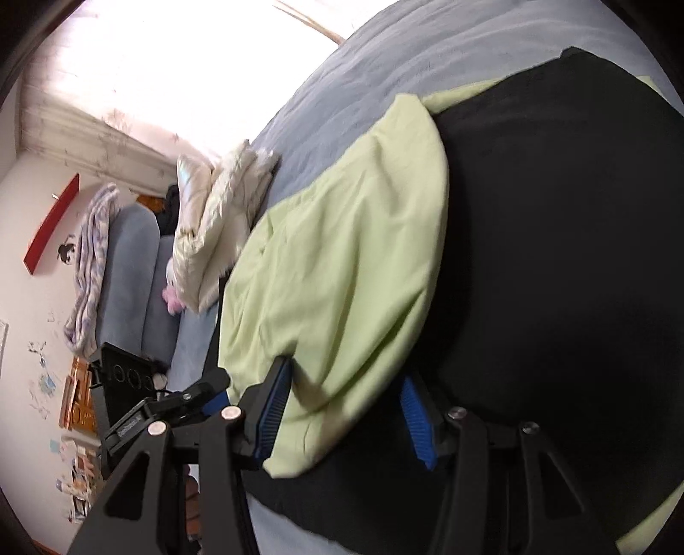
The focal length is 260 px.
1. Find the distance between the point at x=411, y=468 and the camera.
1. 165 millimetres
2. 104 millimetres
2.
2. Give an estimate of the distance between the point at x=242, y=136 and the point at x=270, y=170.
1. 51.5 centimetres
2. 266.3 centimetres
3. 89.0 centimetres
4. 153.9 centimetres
3.
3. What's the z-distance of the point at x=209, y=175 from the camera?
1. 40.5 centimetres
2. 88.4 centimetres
1.
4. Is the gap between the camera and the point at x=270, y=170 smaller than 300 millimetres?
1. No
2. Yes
1.
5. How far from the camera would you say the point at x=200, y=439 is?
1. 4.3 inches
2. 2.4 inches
2.
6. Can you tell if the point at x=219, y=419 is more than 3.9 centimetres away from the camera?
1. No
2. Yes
2.
